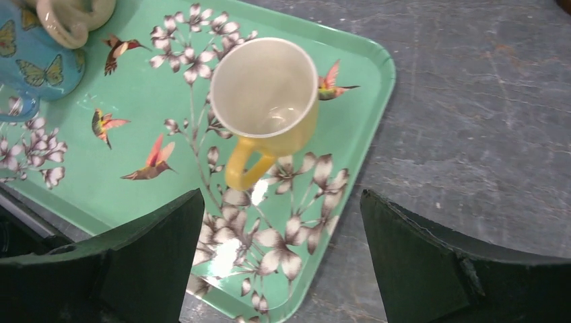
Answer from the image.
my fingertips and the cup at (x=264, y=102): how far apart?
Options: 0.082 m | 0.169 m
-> 0.169 m
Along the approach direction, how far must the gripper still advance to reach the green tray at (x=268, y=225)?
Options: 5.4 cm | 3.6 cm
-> 5.4 cm
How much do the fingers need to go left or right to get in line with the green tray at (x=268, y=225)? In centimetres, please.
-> left: 1.4 cm
